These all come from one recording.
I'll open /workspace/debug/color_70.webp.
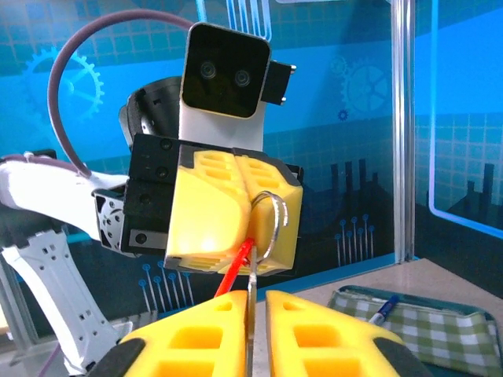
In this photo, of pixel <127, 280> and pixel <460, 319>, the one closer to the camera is pixel <460, 319>.
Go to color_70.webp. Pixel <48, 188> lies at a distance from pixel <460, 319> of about 74.1 centimeters.
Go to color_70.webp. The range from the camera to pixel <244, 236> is 9.6 centimeters.
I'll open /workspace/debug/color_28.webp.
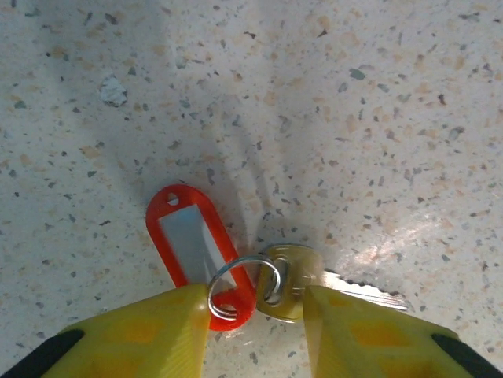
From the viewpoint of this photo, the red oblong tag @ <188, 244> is 9.3 centimeters away.
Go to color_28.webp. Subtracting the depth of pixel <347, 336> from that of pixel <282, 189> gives 3.3 centimeters.
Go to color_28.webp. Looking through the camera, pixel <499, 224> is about 10.4 centimeters away.
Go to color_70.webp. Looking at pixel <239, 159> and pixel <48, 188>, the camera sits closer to pixel <239, 159>.
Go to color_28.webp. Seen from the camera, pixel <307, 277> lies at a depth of 9.9 centimeters.
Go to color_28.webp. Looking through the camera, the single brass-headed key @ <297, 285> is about 9.8 centimeters away.
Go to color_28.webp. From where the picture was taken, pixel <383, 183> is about 9.9 centimeters away.
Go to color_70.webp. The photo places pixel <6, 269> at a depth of 66.2 centimeters.
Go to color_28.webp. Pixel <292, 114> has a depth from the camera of 9.3 centimeters.
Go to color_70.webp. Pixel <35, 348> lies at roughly 69.7 centimeters from the camera.
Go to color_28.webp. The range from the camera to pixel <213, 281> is 9.1 centimeters.
